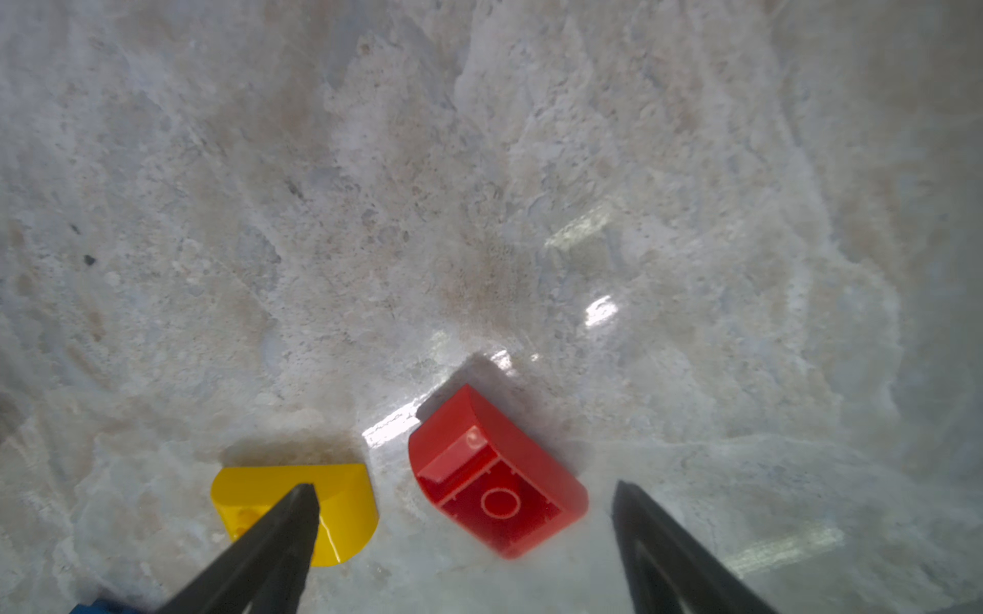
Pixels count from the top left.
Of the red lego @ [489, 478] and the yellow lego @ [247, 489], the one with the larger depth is the yellow lego.
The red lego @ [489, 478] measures 4 centimetres across.
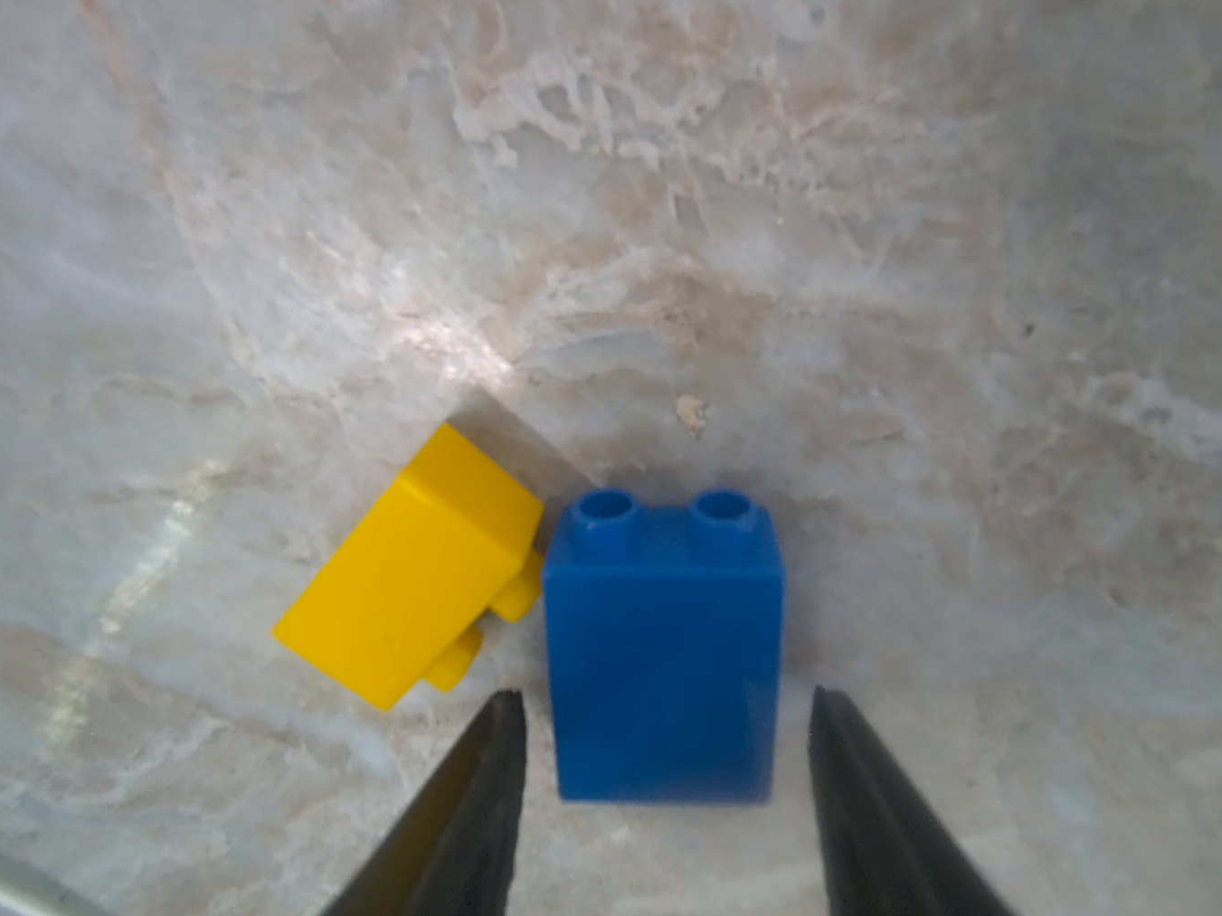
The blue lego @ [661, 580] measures 3 centimetres across.
